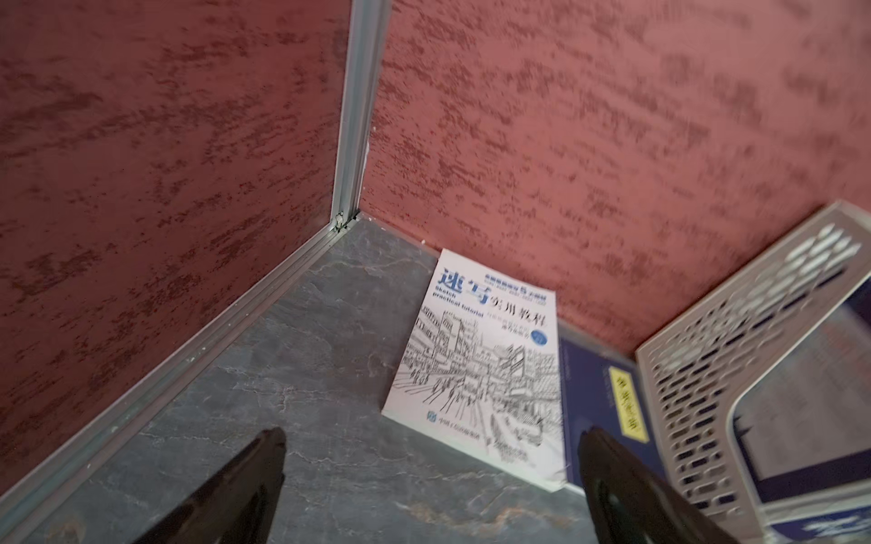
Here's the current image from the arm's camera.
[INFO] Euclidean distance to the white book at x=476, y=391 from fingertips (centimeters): 26.0
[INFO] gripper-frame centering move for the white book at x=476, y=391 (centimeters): right by 4.9 and down by 17.8
